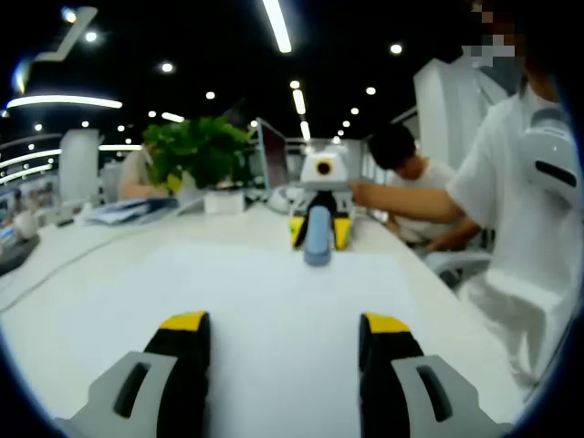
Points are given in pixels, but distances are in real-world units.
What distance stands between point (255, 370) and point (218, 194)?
0.410 metres

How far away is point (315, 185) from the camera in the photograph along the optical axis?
0.322 metres

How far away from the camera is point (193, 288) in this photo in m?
0.144

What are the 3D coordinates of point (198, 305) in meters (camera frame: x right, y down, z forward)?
(-0.069, 0.059, 0.124)

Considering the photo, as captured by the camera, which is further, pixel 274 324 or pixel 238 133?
pixel 238 133

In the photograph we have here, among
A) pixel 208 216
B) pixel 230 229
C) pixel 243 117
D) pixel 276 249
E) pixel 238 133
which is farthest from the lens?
pixel 243 117

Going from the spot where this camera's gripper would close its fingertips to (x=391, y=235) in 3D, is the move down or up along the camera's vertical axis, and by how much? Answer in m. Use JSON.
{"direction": "up", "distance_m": 0.034}

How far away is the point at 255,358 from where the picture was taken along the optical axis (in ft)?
0.291

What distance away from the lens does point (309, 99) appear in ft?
12.966

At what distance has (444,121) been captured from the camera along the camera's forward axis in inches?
63.32

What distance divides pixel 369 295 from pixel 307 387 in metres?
0.093

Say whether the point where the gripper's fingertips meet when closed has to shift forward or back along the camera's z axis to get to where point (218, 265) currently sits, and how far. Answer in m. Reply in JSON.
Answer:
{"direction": "forward", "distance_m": 0.065}

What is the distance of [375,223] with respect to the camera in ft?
1.272

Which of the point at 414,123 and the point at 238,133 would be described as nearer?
the point at 238,133

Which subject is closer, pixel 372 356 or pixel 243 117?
pixel 372 356

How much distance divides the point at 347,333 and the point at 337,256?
0.368 ft

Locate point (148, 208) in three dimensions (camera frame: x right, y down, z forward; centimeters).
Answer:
(-37.3, -4.5, 40.4)

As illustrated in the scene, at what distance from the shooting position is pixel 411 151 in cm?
53.9

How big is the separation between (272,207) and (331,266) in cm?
31.6

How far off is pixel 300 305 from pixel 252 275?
0.195 ft

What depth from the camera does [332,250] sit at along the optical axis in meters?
0.246

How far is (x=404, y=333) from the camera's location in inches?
2.98

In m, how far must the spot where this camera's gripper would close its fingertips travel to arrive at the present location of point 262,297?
0.026

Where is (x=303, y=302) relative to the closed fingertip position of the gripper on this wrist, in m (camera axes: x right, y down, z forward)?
(0.011, 0.006, 0.011)

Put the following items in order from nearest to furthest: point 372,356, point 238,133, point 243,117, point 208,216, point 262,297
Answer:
point 372,356 < point 262,297 < point 208,216 < point 238,133 < point 243,117

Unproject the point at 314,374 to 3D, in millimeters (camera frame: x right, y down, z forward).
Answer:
(11, 77, 79)
